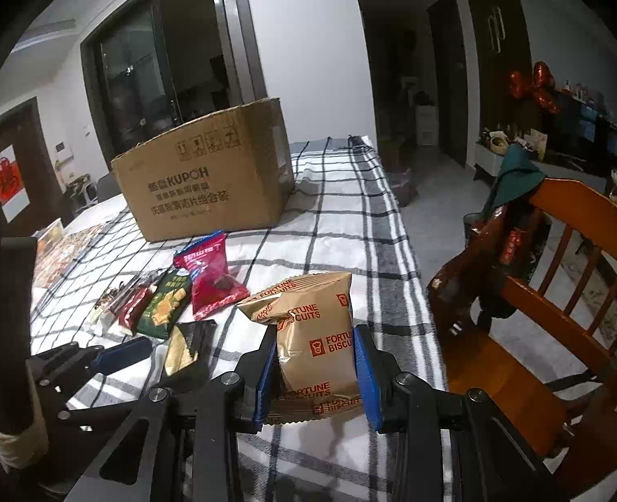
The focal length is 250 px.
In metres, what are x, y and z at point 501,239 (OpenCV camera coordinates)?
(0.289, -0.022, 0.292)

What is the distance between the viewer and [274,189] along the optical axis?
0.978ft

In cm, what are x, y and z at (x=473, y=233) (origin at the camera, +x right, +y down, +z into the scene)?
(25.3, -3.0, 32.4)

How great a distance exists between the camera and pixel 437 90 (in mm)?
2500

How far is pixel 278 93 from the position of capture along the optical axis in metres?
1.237

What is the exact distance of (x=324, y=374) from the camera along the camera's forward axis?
0.314 ft

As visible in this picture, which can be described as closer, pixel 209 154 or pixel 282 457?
pixel 282 457

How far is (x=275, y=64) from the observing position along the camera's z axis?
112.2 centimetres

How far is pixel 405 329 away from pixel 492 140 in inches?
87.69

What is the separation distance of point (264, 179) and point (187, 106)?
13.430ft

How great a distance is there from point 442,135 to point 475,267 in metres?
3.250

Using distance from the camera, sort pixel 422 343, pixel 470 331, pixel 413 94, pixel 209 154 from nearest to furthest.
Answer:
1. pixel 422 343
2. pixel 209 154
3. pixel 470 331
4. pixel 413 94

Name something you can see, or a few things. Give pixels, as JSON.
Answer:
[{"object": "wooden chair", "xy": [556, 269]}]

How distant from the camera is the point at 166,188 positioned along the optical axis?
0.921 feet

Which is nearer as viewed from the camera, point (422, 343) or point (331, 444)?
point (331, 444)

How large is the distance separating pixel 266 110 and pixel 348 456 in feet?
1.102

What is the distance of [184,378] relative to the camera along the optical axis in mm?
124

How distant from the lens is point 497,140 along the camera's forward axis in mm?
1494
